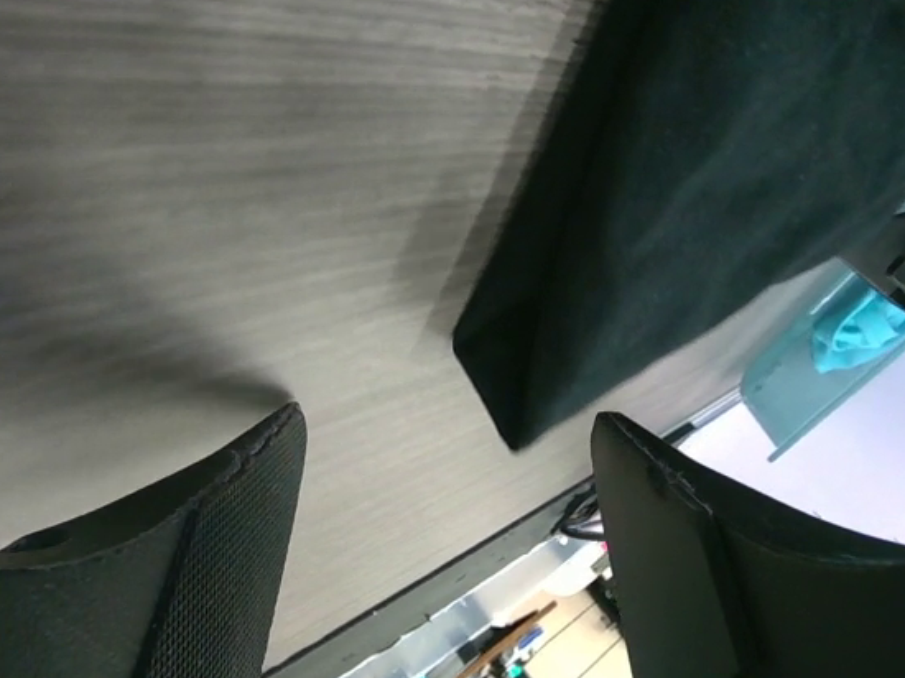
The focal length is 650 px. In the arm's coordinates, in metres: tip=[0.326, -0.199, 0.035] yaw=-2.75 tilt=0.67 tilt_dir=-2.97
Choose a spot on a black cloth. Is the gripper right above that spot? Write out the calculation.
Black cloth: at (767, 96)
Spot straight below the gripper: (394, 343)
Gap right in the picture ≈ 0.086 m
Gap up in the picture ≈ 0.048 m
Picture right, in the arm's axes = (cos(yaw), sin(yaw)) = (cos(-2.75), sin(-2.75)) = (-0.924, -0.382)
Picture up, in the arm's axes = (-sin(yaw), cos(yaw)) = (0.382, -0.924)
Move = gap right · picture right + gap up · picture up = 0.086 · (-0.924, -0.382) + 0.048 · (0.382, -0.924) = (-0.061, -0.077) m
Target = tip + move = (0.326, -0.199) + (-0.061, -0.077) = (0.265, -0.276) m
Distance to move = √((-0.061)² + (-0.077)²) = 0.098 m
Lined up (within 0.02 m)? 0.098 ≥ 0.02, so no
